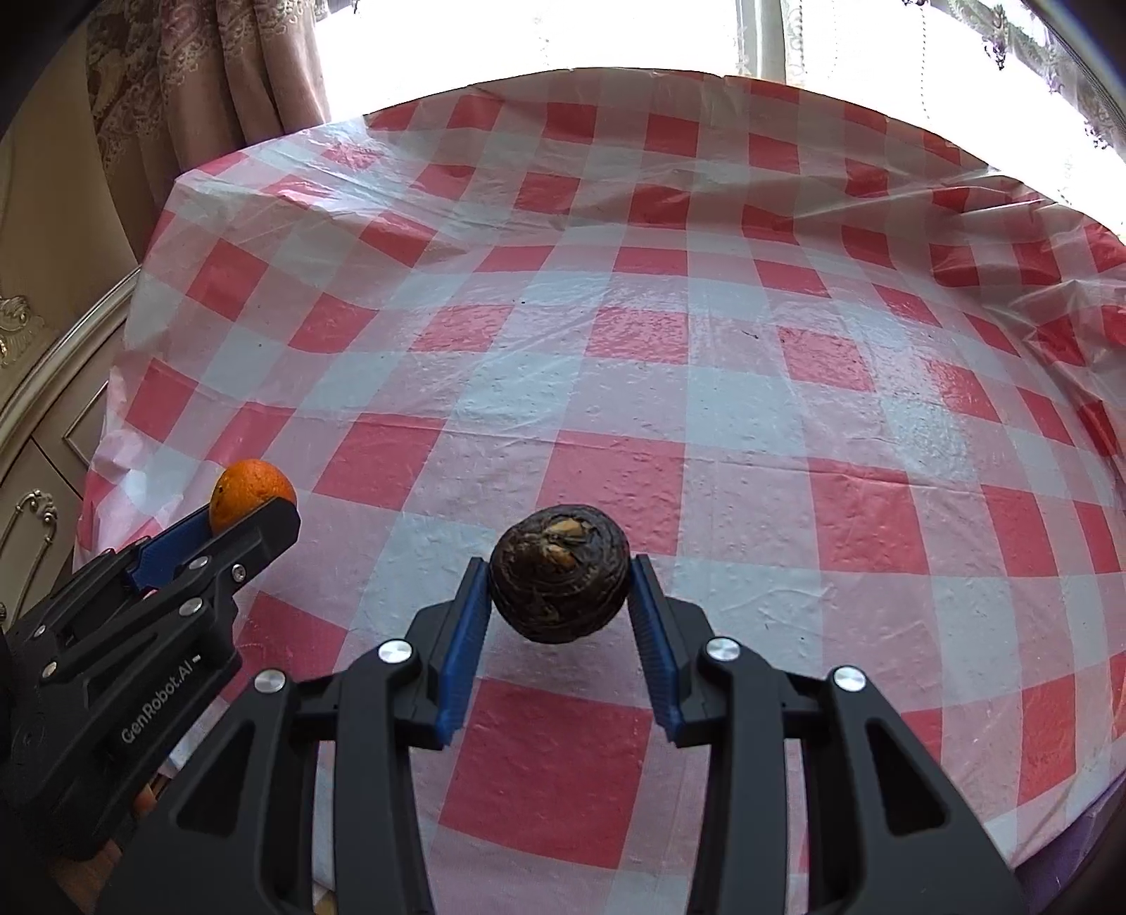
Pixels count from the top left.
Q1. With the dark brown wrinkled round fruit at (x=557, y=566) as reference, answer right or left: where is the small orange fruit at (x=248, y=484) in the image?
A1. left

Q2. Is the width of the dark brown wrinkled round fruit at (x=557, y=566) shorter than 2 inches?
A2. yep

